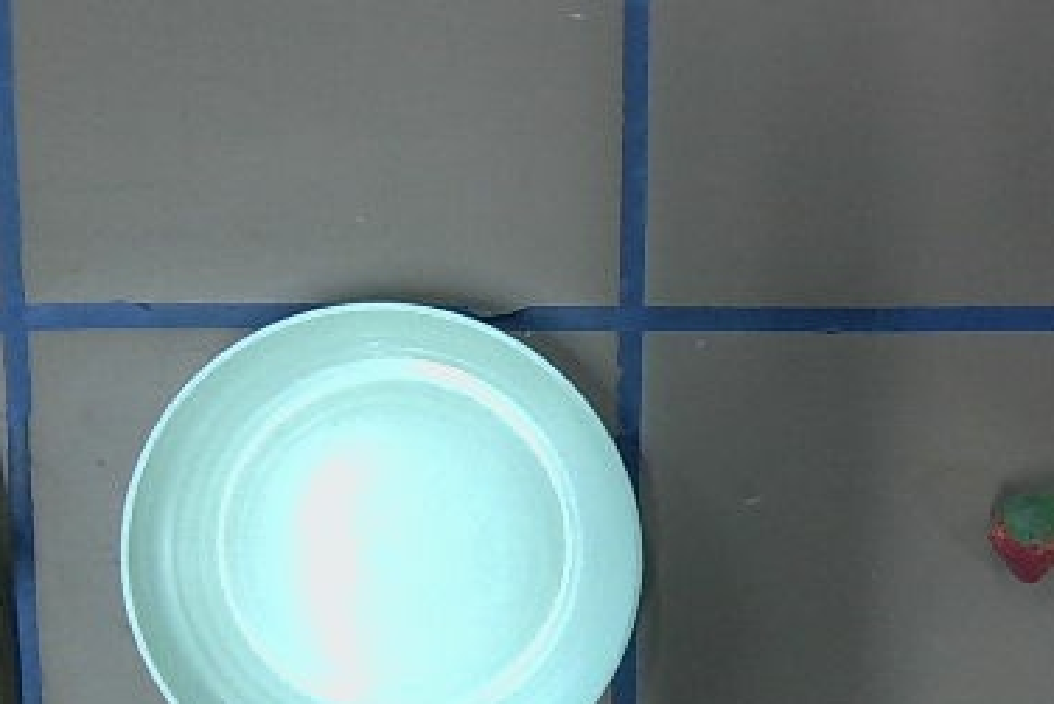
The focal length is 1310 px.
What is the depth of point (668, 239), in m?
0.51
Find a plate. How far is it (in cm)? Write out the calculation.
Position in the image: (385, 545)
Opposite edges: (136, 474), (628, 629)
Size in the image = √((628 - 136)² + (629 - 474)²) = 516 px
Physical size ≈ 19.5 cm
Distance from the camera = focal length · physical size / size in the image = 1310 · 19.5 / 516 = 49.5 cm
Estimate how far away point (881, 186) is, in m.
0.51
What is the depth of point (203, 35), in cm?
49.3
